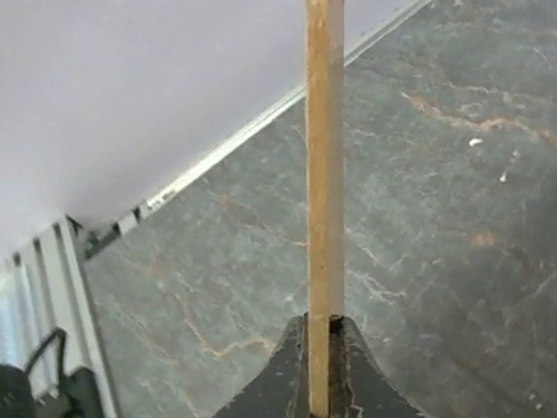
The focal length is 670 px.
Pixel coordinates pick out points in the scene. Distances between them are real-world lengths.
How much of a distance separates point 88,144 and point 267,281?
0.928ft

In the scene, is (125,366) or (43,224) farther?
(43,224)

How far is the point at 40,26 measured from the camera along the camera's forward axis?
0.645 meters

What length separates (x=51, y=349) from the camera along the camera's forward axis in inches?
26.43

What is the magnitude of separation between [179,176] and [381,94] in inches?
9.47

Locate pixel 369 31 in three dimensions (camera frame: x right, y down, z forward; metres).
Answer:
(0.096, -0.183, 0.698)

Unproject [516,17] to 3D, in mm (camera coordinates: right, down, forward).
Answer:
(215, -172, 598)

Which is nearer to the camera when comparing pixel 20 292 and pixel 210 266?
pixel 210 266

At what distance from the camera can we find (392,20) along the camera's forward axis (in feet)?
2.252

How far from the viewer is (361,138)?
0.614m

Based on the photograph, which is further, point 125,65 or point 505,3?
point 125,65

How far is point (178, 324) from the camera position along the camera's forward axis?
1.981ft

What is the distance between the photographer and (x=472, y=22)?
2.047 ft

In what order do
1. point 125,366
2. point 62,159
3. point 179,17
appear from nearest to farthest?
point 125,366, point 179,17, point 62,159

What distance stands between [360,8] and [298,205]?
0.822 feet

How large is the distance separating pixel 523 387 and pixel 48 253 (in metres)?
0.540

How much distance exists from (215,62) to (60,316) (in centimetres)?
30.9

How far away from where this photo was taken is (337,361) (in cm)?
11.1

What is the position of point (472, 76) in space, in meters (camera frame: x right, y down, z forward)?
(0.173, -0.117, 0.587)

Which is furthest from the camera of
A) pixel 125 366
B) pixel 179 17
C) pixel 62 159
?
pixel 62 159

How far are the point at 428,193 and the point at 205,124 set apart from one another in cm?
31.9

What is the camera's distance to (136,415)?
56.8 centimetres

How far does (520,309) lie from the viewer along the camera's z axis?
0.448 meters
